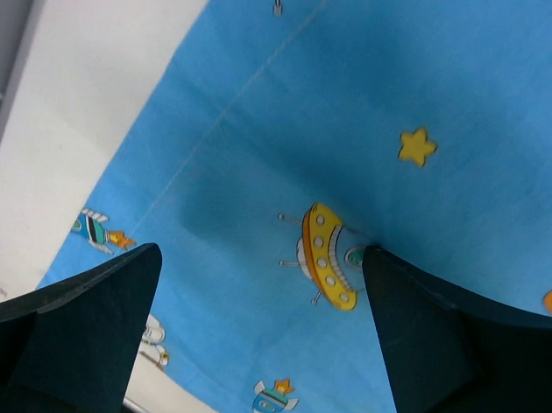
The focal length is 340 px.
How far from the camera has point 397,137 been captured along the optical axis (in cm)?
12.0

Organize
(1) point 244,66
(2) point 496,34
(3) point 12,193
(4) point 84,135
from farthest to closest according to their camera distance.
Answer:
(3) point 12,193 > (4) point 84,135 > (1) point 244,66 > (2) point 496,34

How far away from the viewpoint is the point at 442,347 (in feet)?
0.261

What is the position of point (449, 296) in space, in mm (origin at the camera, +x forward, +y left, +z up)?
(88, -45, -23)

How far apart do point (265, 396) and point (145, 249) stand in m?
0.147

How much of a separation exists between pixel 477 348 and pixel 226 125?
10.9cm

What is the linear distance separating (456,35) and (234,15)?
0.070 m

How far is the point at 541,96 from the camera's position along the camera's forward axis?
10.3cm

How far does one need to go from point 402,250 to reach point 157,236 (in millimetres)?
118

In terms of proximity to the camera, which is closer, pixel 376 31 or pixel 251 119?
pixel 376 31

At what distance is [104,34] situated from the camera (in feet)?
0.430

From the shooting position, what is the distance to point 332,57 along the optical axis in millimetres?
113

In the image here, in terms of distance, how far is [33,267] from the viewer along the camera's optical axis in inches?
8.53

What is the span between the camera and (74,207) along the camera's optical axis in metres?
0.181

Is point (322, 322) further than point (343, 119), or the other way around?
point (322, 322)

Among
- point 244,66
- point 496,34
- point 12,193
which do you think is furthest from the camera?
point 12,193

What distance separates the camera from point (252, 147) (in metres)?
0.137

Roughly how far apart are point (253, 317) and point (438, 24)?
154 mm

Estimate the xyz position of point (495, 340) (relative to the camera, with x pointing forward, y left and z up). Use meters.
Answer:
(0.061, -0.040, -0.024)

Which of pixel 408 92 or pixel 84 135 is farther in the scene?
pixel 84 135

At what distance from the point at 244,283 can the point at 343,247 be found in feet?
0.185

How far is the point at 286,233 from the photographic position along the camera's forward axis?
0.500ft

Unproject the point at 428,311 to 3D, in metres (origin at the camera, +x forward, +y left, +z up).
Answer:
(0.087, -0.039, -0.027)
